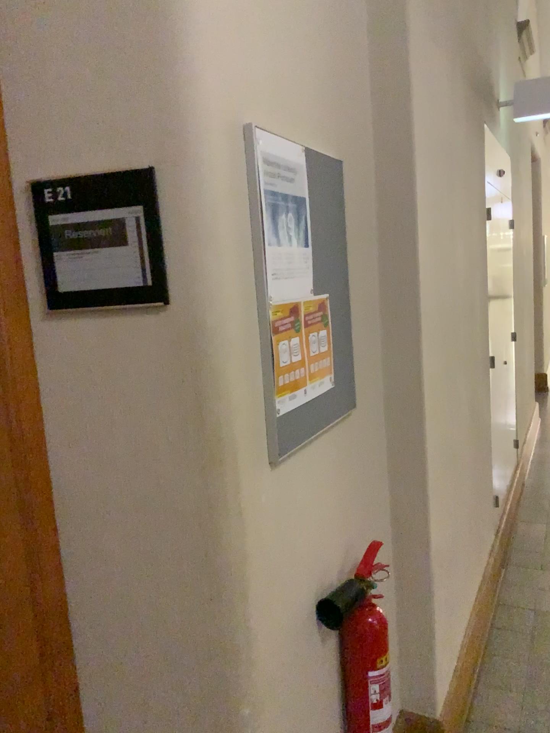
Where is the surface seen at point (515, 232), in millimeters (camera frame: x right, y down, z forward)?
(1420, -743, 3564)

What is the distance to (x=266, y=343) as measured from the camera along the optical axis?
1.09m

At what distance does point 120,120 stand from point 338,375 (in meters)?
0.72

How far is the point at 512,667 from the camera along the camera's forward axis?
92.4 inches

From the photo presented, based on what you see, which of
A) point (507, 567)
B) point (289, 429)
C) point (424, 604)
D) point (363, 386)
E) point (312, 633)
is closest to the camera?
point (289, 429)

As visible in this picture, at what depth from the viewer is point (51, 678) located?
107 cm

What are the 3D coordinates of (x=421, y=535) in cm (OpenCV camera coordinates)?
(44, 53, 182)

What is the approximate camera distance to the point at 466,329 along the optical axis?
232 centimetres

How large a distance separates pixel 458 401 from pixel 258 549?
130cm

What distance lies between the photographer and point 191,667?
106 cm

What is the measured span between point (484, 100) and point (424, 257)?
1486mm

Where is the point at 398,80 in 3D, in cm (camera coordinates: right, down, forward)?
(34, -75, 164)

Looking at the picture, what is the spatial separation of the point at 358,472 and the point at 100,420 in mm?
745

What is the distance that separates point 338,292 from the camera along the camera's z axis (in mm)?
1399

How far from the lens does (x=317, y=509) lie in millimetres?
1328

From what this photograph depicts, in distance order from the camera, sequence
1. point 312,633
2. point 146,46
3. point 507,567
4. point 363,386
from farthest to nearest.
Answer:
1. point 507,567
2. point 363,386
3. point 312,633
4. point 146,46

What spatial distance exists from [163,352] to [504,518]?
3.00m

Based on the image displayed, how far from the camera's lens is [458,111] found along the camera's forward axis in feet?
7.76

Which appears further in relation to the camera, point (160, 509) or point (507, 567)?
point (507, 567)

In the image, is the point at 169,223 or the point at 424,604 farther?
the point at 424,604

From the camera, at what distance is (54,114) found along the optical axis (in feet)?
3.15

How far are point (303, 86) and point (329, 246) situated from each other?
1.11 ft

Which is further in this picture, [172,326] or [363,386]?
[363,386]
